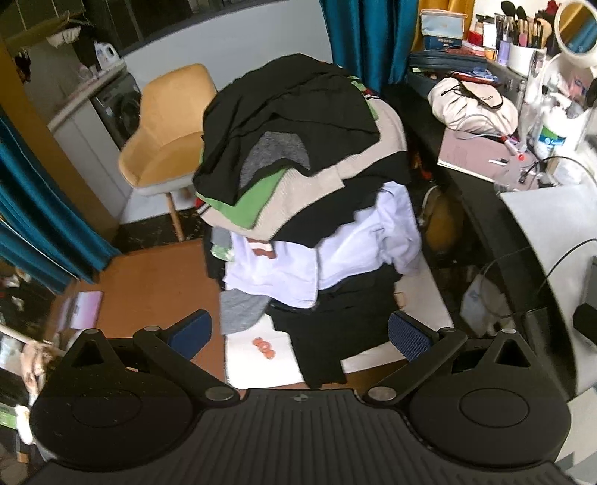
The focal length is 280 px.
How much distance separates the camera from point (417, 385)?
60mm

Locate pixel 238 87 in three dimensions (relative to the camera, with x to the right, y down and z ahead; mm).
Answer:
(-133, -346, 523)

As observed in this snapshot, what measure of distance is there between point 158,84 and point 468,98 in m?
1.369

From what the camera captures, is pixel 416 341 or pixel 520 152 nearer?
pixel 416 341

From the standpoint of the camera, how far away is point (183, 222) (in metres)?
1.523

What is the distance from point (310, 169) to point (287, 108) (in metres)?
0.131

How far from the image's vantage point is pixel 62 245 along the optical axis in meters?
1.093

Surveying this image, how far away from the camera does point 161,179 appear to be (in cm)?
110.3

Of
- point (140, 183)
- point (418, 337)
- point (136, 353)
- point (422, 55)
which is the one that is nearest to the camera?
point (136, 353)

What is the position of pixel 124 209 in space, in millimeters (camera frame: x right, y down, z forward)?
(-1281, -273, 1726)

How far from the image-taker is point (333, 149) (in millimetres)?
500

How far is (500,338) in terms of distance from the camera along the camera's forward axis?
7.2 cm

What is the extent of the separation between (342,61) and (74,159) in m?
1.563

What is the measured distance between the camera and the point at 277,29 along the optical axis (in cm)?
165.2

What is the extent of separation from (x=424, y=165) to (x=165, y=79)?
1295mm

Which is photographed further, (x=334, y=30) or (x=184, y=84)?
(x=184, y=84)

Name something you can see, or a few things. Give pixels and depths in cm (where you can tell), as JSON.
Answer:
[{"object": "yellow chair", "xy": [164, 131], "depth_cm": 125.0}, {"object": "white shirt", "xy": [298, 268], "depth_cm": 57.2}, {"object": "round mirror", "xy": [576, 26]}]

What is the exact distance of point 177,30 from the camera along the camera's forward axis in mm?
1593
